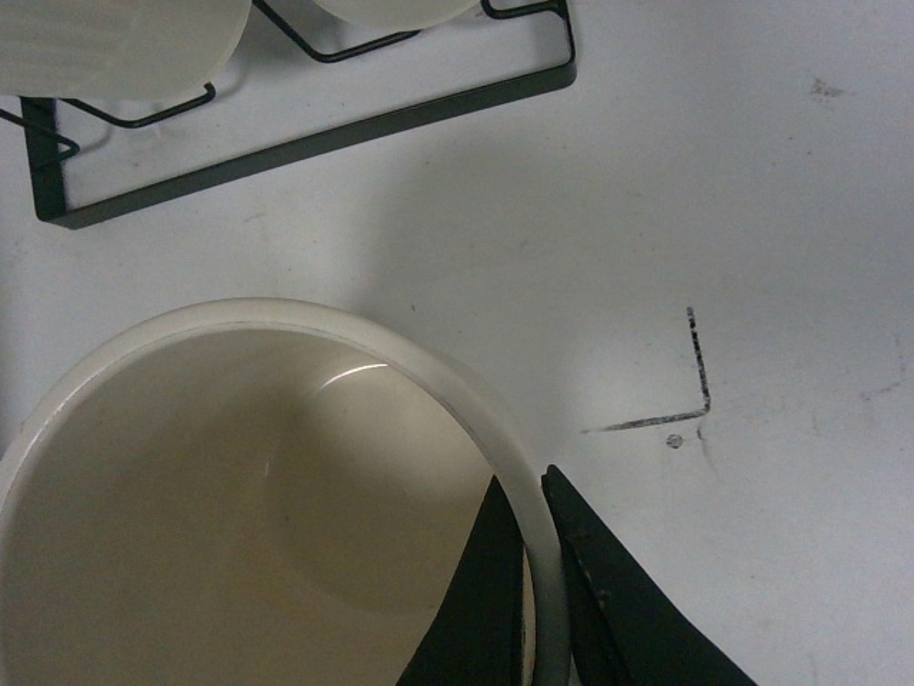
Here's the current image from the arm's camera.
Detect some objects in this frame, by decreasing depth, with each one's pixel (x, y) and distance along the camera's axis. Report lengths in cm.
black metal rack: [47, 149], 23.9 cm
white cup: [150, 50], 13.4 cm

